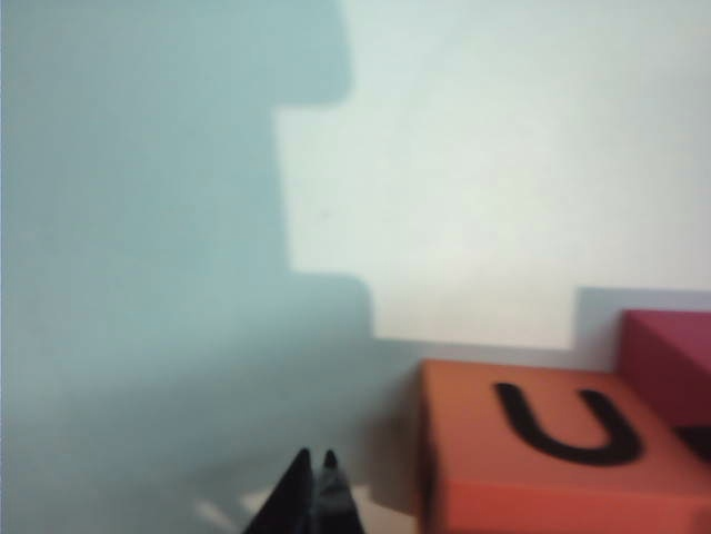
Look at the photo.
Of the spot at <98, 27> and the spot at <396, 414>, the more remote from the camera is the spot at <396, 414>.
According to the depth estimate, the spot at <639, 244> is 126 mm from the camera.
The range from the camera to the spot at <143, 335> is 138 mm.
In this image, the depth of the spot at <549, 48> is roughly 116 mm.
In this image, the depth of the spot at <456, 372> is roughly 129 mm.
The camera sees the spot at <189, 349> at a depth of 139 mm.
